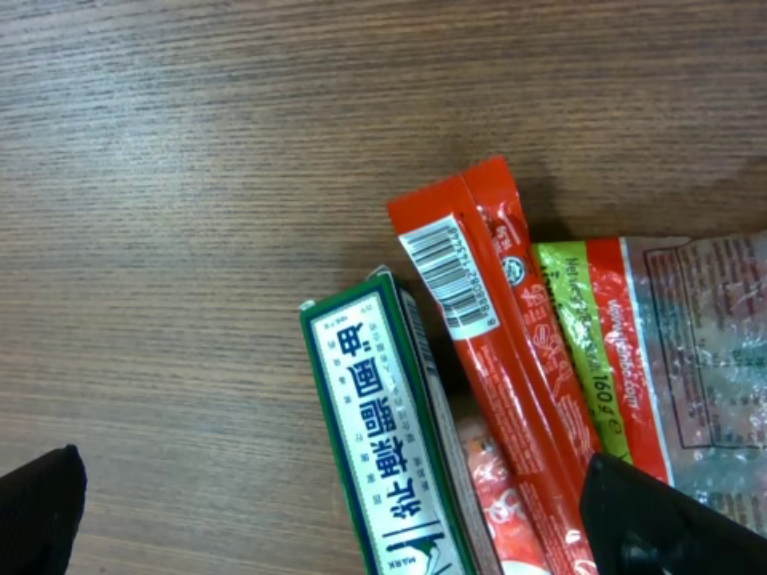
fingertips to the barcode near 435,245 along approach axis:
63mm.
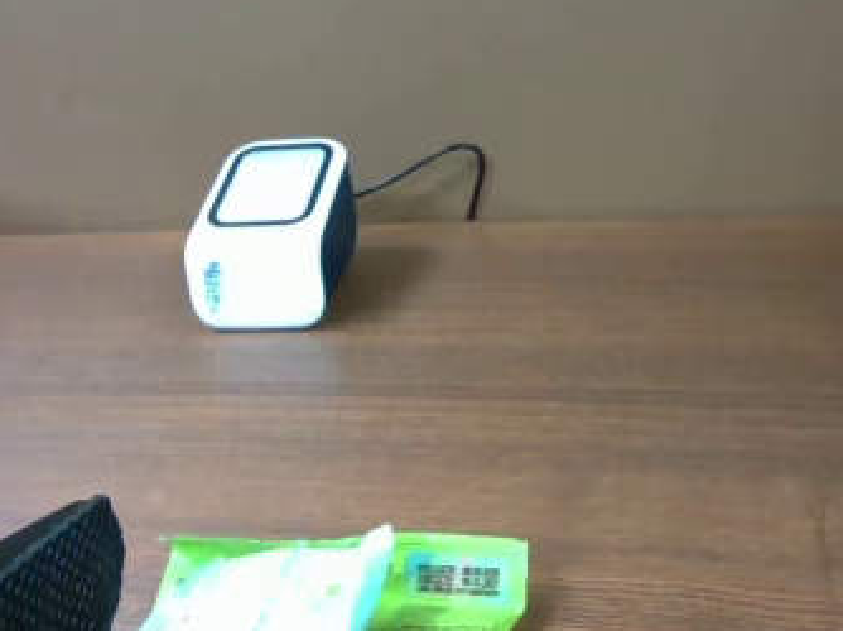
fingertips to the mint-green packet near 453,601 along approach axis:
143mm.
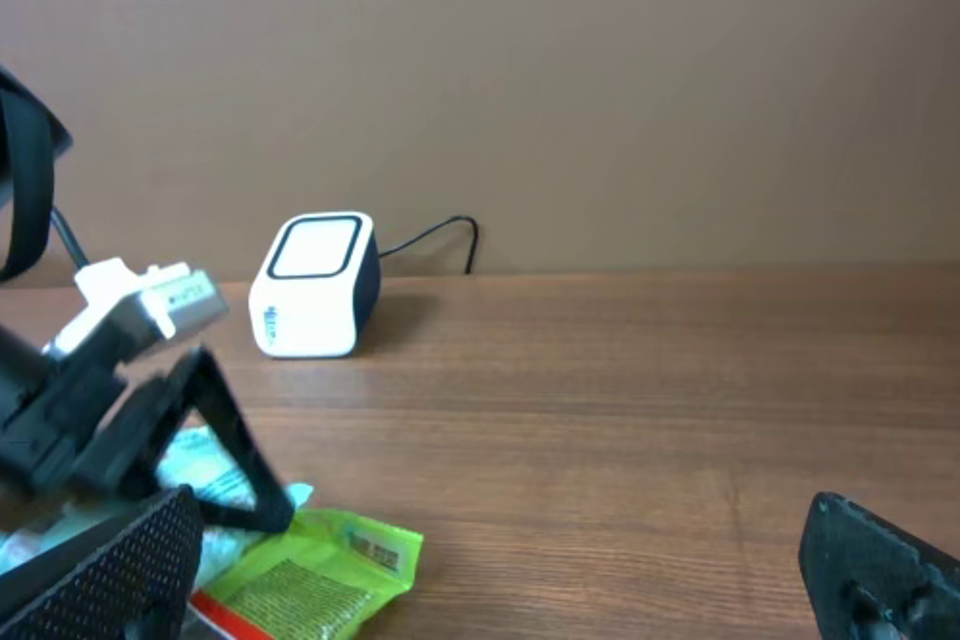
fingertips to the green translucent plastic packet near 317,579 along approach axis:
132mm.
